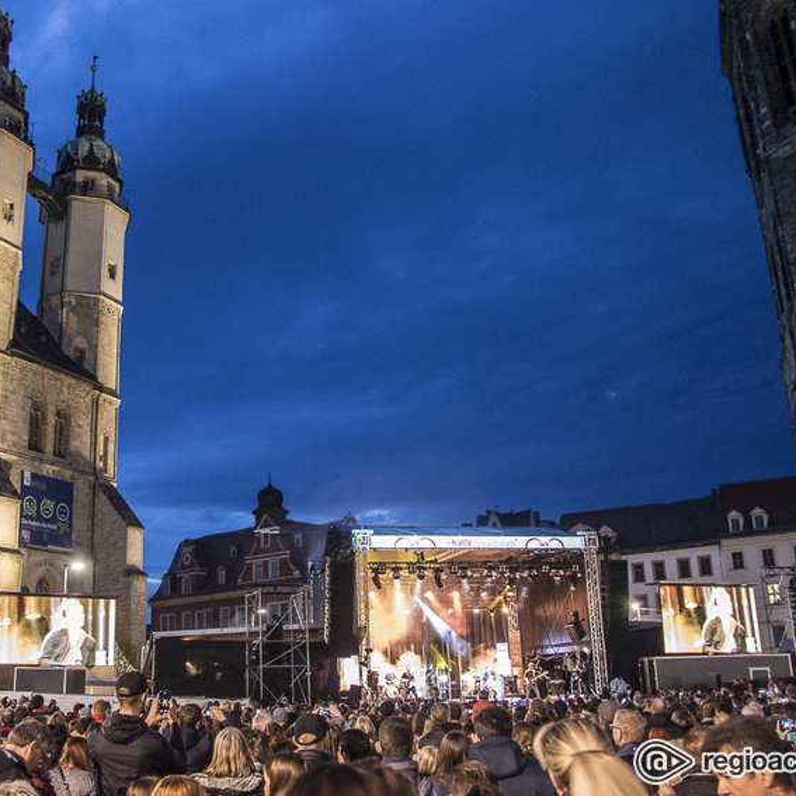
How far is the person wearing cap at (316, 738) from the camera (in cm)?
512.1
